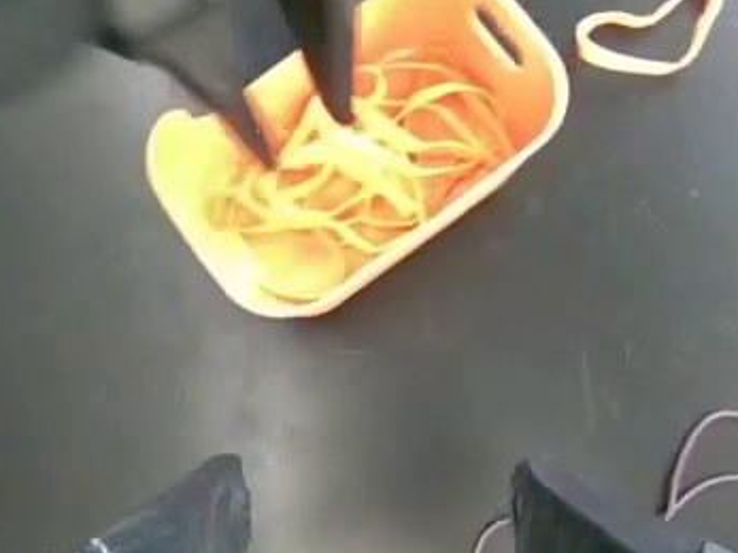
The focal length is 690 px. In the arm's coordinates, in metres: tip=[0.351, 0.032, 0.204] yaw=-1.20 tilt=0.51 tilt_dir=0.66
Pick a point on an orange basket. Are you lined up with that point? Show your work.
Orange basket: pixel (179, 162)
Going straight down, the gripper lands at: (419, 473)
Gap right in the picture ≈ -0.100 m
Gap up in the picture ≈ 0.134 m
Picture right, in the arm's axes = (cos(yaw), sin(yaw)) = (cos(-1.20), sin(-1.20)) = (0.362, -0.932)
Picture up, in the arm's axes = (-sin(yaw), cos(yaw)) = (0.932, 0.362)
Move = gap right × picture right + gap up × picture up = -0.100 × (0.362, -0.932) + 0.134 × (0.932, 0.362) = (0.089, 0.142) m
Goal = tip + move = (0.351, 0.032) + (0.089, 0.142) = (0.440, 0.174) m
Distance to move = √(0.089² + 0.142²) = 0.168 m
Lined up (within 0.02 m)? 0.168 ≥ 0.02, so no
